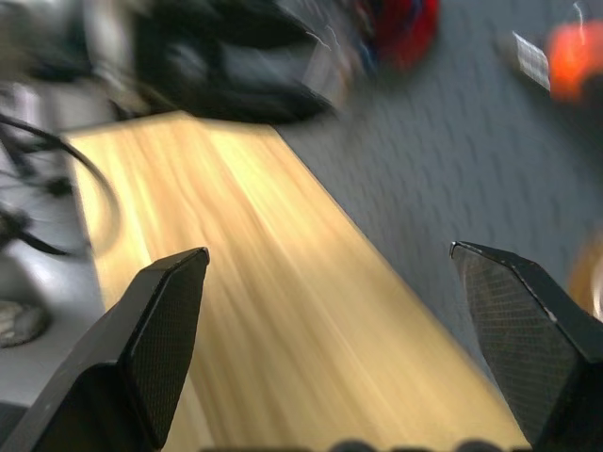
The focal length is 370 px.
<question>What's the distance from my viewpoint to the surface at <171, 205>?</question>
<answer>About 17.9 in from the camera.</answer>
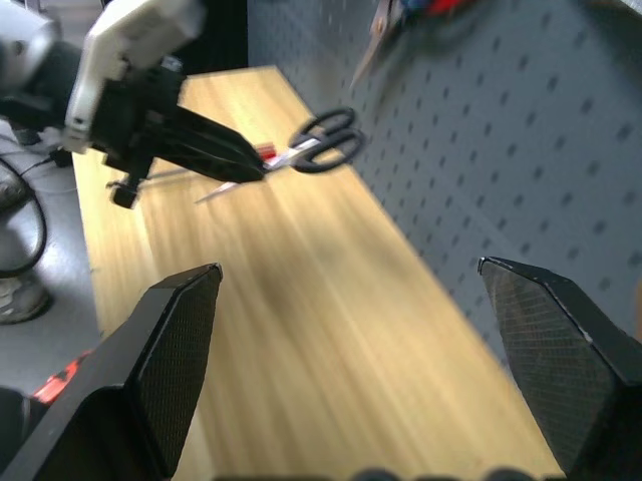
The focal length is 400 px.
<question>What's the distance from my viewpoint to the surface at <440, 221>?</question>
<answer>About 13.6 in from the camera.</answer>
